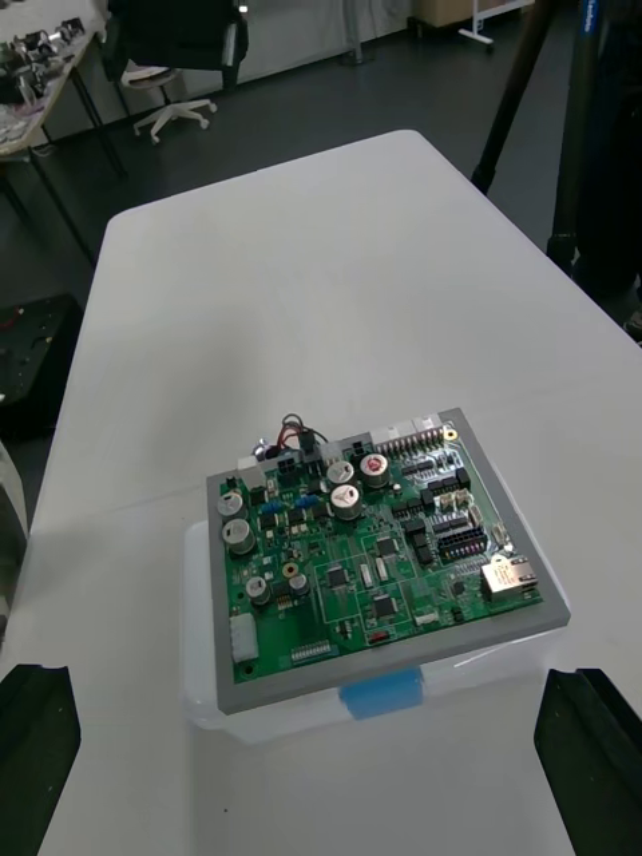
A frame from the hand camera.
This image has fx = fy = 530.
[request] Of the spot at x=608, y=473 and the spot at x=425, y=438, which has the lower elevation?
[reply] the spot at x=608, y=473
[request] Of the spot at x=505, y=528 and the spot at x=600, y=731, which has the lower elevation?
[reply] the spot at x=505, y=528
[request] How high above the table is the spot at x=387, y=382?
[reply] 0.0 cm
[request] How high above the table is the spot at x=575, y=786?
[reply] 31.6 cm
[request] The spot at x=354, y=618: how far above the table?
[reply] 13.9 cm
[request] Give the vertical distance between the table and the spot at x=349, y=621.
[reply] 13.8 cm
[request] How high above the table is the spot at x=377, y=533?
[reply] 14.0 cm
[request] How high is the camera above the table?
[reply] 42.5 cm
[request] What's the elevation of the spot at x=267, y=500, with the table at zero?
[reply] 14.2 cm
